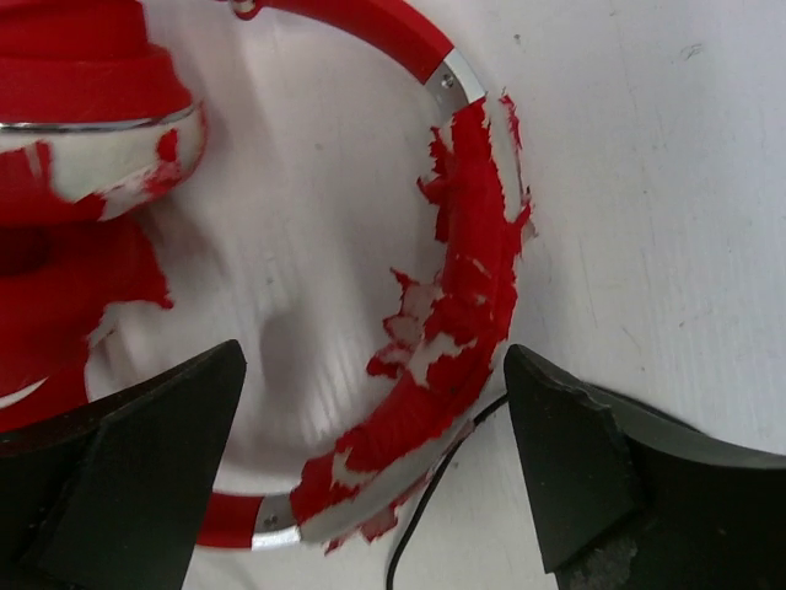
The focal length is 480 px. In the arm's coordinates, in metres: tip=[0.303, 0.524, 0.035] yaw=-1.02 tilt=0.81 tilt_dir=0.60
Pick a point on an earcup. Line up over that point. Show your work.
Earcup: pixel (74, 86)
Spot straight below the gripper: (375, 351)
Gap right in the picture ≈ -0.061 m
Gap up in the picture ≈ 0.067 m
Picture right, in the arm's axes = (cos(yaw), sin(yaw)) = (cos(-1.02), sin(-1.02)) = (0.523, -0.852)
Picture up, in the arm's axes = (-sin(yaw), cos(yaw)) = (0.852, 0.523)
Move = gap right * picture right + gap up * picture up = -0.061 * (0.523, -0.852) + 0.067 * (0.852, 0.523) = (0.025, 0.087) m
Target = tip + move = (0.303, 0.524) + (0.025, 0.087) = (0.328, 0.611) m
Length of the move = sqrt(0.025^2 + 0.087^2) = 0.091 m
Lined up to begin with (within 0.02 m)? 0.091 >= 0.02, so no
